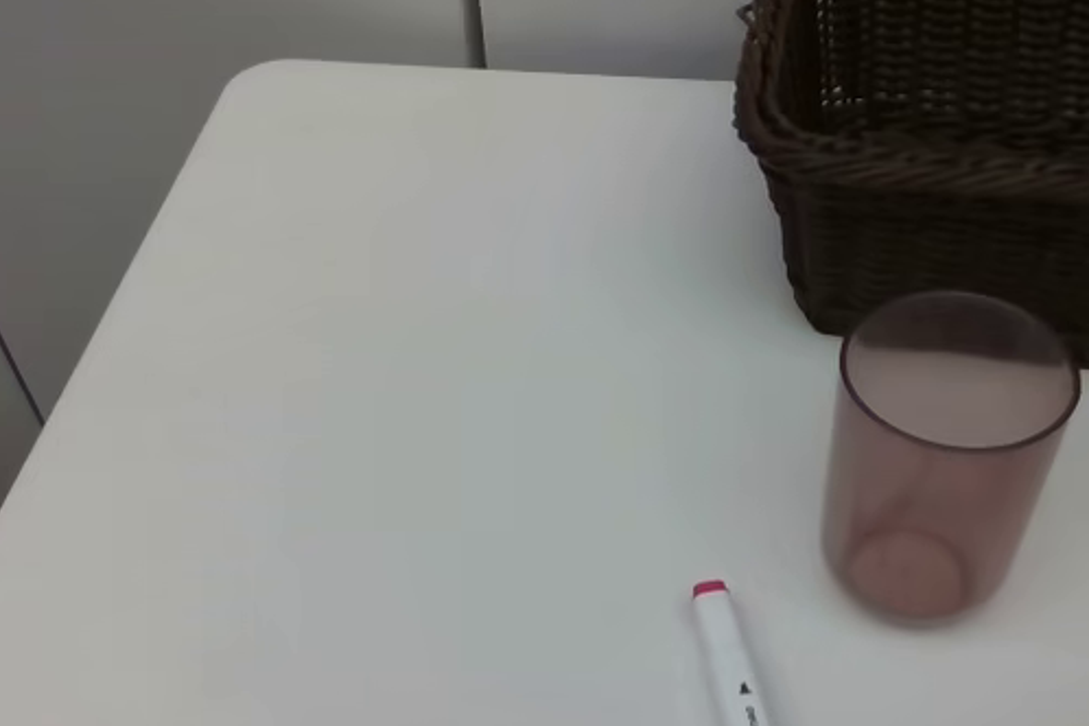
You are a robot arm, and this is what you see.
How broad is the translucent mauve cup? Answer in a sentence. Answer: That'd be about 5.9cm.
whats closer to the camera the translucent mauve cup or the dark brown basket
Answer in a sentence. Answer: The translucent mauve cup is closest.
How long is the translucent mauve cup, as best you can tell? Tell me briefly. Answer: Best guess, 10.0cm.
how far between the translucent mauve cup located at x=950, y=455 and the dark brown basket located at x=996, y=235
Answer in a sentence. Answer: My estimate is 12.2cm.
